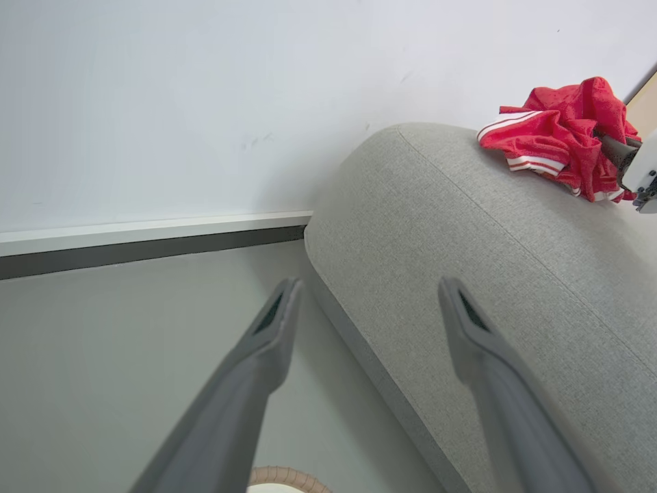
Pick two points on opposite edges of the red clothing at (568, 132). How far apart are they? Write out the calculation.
Real size ≈ 11.7 cm
Opposite edges: (551, 179), (590, 78)
Size in the image = √((590 − 551)² + (179 − 78)²) = 108 px
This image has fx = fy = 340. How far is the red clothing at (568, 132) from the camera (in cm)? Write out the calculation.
Distance from the camera = focal length × real size / size in the image = 340 × 11.7 / 108 = 36.8 cm
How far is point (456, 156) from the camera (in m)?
0.387
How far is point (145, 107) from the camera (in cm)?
35.6
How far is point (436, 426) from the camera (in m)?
0.381
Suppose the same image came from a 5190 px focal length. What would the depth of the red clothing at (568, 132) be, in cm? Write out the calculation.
Distance from the camera = focal length × real size / size in the image = 5190 × 11.7 / 108 = 562.2 cm
